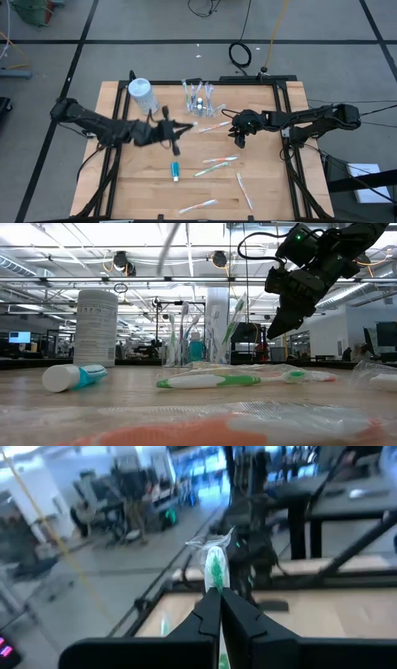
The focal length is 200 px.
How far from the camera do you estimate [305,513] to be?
965mm

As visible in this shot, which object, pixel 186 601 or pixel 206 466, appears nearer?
pixel 186 601

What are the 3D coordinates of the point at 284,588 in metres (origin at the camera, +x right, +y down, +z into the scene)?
(0.252, 0.089, 0.602)

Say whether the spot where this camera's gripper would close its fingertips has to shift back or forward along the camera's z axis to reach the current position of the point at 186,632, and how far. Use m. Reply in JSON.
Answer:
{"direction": "back", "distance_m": 0.049}

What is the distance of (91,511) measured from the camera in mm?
4394

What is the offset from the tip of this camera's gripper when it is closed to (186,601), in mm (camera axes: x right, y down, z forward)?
(-54, 122, 568)

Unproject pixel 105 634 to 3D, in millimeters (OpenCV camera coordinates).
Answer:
(-920, 731, 1932)

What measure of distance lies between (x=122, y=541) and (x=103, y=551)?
483 millimetres

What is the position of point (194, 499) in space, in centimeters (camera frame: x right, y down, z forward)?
(-15.0, -162.2, 538.5)

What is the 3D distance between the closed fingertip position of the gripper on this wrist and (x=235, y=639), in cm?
3.6

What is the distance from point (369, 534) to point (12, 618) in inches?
134.68

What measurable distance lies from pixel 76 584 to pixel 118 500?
2111 mm

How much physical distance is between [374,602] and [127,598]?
94.67 inches

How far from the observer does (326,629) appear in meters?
0.447

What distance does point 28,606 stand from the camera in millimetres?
2715

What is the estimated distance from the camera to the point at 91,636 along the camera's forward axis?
1954mm

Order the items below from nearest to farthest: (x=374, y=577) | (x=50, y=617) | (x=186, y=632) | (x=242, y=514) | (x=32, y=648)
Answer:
1. (x=186, y=632)
2. (x=242, y=514)
3. (x=374, y=577)
4. (x=32, y=648)
5. (x=50, y=617)

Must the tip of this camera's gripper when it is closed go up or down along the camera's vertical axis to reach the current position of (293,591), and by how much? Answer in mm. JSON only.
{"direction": "down", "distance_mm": 76}

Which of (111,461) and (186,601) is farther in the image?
(111,461)

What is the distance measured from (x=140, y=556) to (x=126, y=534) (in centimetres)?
133.7

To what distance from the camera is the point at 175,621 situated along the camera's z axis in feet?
1.970

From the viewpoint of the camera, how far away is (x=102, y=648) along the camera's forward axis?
3.6 cm

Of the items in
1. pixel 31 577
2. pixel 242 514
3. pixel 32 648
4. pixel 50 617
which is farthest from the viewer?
pixel 31 577

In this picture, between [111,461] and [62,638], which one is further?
[111,461]

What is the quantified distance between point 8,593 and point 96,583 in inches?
53.46

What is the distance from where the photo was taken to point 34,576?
111.21 inches

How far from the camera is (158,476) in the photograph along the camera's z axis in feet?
16.388
